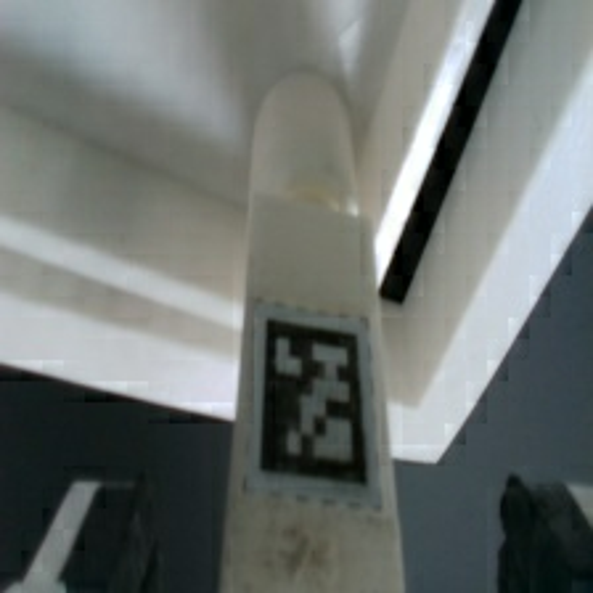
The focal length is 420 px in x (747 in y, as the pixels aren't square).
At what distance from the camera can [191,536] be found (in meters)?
0.26

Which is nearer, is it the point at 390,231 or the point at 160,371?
the point at 390,231

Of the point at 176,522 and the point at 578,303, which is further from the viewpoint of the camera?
the point at 176,522

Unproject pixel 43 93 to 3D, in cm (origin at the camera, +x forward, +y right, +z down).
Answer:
(12.6, -7.7, -3.3)

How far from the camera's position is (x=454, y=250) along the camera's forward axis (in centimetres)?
14.3

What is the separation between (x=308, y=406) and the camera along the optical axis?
85mm

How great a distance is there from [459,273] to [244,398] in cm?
8.6

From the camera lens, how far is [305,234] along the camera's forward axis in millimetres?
100

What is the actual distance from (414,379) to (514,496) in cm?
7.8

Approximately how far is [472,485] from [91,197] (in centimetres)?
21.0

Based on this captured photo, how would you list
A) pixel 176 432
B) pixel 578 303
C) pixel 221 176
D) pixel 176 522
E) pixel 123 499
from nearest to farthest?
pixel 123 499
pixel 221 176
pixel 578 303
pixel 176 432
pixel 176 522

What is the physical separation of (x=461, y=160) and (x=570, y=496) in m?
0.08

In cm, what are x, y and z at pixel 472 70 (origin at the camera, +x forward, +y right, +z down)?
(13.0, 5.3, -3.9)

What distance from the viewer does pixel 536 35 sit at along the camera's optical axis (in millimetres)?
114

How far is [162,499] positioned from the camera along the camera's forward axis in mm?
237

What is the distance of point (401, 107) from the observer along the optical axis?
4.41 inches

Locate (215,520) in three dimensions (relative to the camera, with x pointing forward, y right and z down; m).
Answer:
(0.250, -0.051, 0.077)

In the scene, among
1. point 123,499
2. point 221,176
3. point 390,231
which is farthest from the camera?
point 221,176

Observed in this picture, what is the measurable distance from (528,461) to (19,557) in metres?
0.31

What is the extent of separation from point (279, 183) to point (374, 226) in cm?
2.9

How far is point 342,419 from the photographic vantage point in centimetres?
8.5

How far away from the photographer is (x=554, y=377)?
197mm

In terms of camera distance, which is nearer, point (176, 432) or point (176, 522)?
point (176, 432)
